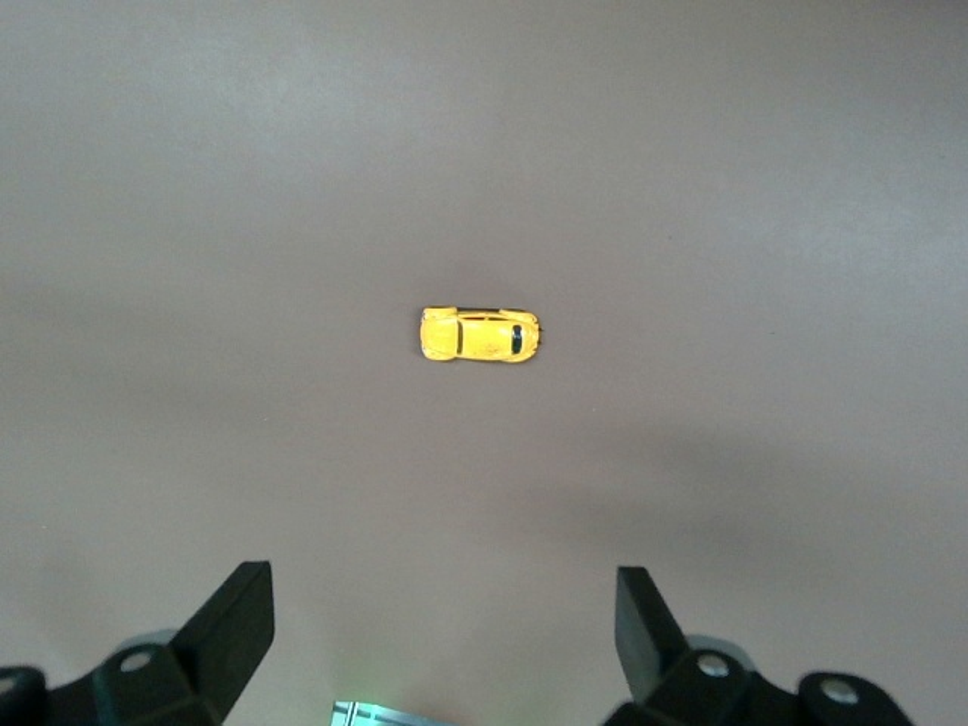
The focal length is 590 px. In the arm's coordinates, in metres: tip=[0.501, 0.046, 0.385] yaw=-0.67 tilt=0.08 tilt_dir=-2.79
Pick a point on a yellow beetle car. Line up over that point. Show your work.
Yellow beetle car: at (505, 336)
Going straight down, the gripper lands at: (488, 357)
Offset right in the image ≈ 0.015 m
Offset up in the image ≈ 0.020 m
Image right, in the arm's axes = (cos(yaw), sin(yaw)) = (cos(-0.67), sin(-0.67)) = (0.784, -0.621)
Image up, in the arm's axes = (-sin(yaw), cos(yaw)) = (0.621, 0.784)
Move = offset right × image right + offset up × image up = 0.015 × (0.784, -0.621) + 0.020 × (0.621, 0.784) = (0.024, 0.006) m
Target = tip + move = (0.501, 0.046) + (0.024, 0.006) = (0.525, 0.052) m
Distance to move = √(0.024² + 0.006²) = 0.025 m
Lined up before the move (within 0.02 m)? 0.025 ≥ 0.02, so no
